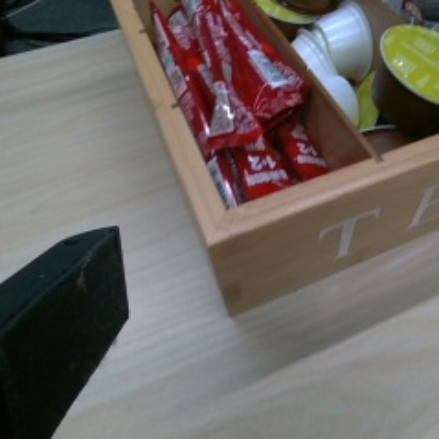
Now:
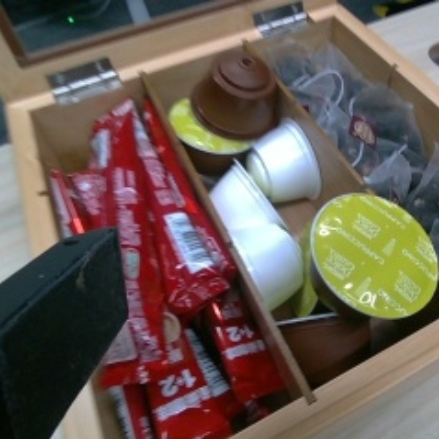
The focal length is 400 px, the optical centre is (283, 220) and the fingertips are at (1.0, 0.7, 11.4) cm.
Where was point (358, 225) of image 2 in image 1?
[418, 43]
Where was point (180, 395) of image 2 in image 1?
[265, 171]
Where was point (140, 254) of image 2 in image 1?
[232, 67]
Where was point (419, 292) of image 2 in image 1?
out of view
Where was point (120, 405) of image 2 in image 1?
[216, 173]
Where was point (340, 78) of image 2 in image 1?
out of view
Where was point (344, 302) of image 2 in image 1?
[408, 88]
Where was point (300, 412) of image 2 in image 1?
[370, 167]
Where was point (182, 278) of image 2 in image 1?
[264, 92]
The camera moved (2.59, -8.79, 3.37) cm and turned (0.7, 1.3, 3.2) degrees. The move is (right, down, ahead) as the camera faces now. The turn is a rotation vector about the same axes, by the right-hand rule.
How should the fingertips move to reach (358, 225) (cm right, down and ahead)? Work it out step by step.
Match in image 1: (418, 43)
Lens distortion: small
Corrected for the turn = (418, 43) rotated by (-0.7, -1.3, -3.2) degrees = (397, 43)
Shift in y = 43 - 225 = -182 px
Pixels from centre = 43 - 220 = -177 px
Depth = (focal length * move down - pixels from centre * move ahead) / shift = (400 * (-8.79) - (-177) * 3.37) / (-182) = (-3516 - (-596.49)) / (-182) = -2919.51 / (-182) = 16.0 cm
Right of the camera = (x - centre x) * depth / focal length = (358 - 283) * 16.0 / 400 = 3.0 cm
Down from the camera = (y - centre y) * depth / focal length = (225 - 220) * 16.0 / 400 = 0.2 cm
From the fingertips = (right, down, depth) - fingertips = (3.0, 0.2, 16.0) - (1.0, 0.7, 11.4) = (2.0, -0.5, 4.6) cm
Between the fingers? no
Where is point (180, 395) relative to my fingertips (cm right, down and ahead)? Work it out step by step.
Match in image 1: (265, 171)
Lens distortion: small
Corrected for the turn = (265, 171) rotated by (-0.7, -1.3, -3.2) degrees = (253, 177)
Shift in y = 177 - 395 = -218 px
Pixels from centre = 177 - 220 = -43 px
Depth = (focal length * move down - pixels from centre * move ahead) / shift = (400 * (-8.79) - (-43) * 3.37) / (-218) = (-3516 - (-144.91)) / (-218) = -3371.09 / (-218) = 15.5 cm
Right of the camera = (x - centre x) * depth / focal length = (180 - 283) * 15.5 / 400 = -4.0 cm
Down from the camera = (y - centre y) * depth / focal length = (395 - 220) * 15.5 / 400 = 6.8 cm
From the fingertips = (right, down, depth) - fingertips = (-4.0, 6.8, 15.5) - (1.0, 0.7, 11.4) = (-5.0, 6.1, 4.1) cm
Between the fingers? no
